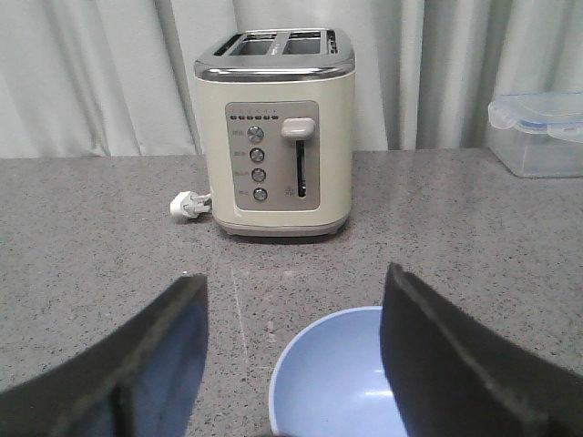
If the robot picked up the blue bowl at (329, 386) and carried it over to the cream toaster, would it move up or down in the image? up
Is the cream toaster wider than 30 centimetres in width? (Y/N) N
